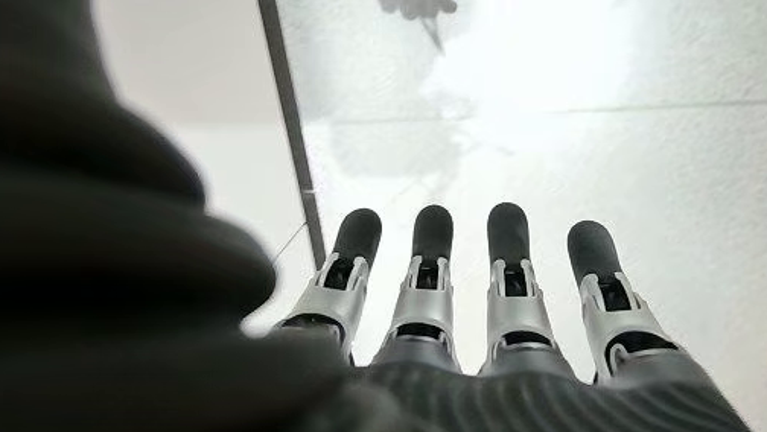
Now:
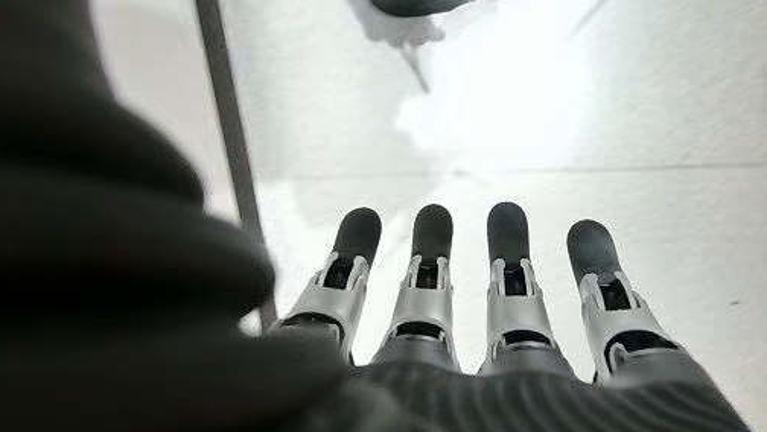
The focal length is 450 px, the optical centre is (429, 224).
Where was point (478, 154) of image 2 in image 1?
[526, 93]
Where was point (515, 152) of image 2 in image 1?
[564, 91]
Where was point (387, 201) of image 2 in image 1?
[432, 145]
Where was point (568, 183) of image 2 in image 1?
[619, 122]
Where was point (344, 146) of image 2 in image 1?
[389, 88]
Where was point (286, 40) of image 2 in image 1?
out of view
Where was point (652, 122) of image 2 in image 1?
[712, 55]
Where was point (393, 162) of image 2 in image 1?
[438, 103]
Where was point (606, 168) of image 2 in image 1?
[660, 105]
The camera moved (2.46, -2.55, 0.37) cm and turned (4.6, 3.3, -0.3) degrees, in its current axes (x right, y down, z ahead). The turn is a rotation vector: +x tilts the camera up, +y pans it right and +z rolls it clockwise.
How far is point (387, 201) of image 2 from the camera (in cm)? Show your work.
Match in image 1: (432, 145)
Lens distortion: small
Corrected for the turn = (432, 145) rotated by (-4.6, -3.3, 0.3) degrees = (406, 182)
Shift in x = 406 − 387 = 19 px
Pixels from centre = 406 − 429 = -23 px
Depth = (focal length × move right − pixels from centre × move ahead) ÷ shift = (450 × 2.46 − (-23) × 0.37) ÷ 19 = (1107 − (-8.51)) ÷ 19 = 1115.51 ÷ 19 = 58.7 cm
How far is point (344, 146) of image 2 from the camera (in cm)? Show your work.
Match in image 1: (389, 88)
Lens distortion: small
Corrected for the turn = (389, 88) rotated by (-4.6, -3.3, 0.3) degrees = (364, 126)
Shift in x = 364 − 344 = 20 px
Pixels from centre = 364 − 429 = -65 px
Depth = (focal length × move right − pixels from centre × move ahead) ÷ shift = (450 × 2.46 − (-65) × 0.37) ÷ 20 = (1107 − (-24.05)) ÷ 20 = 1131.05 ÷ 20 = 56.6 cm
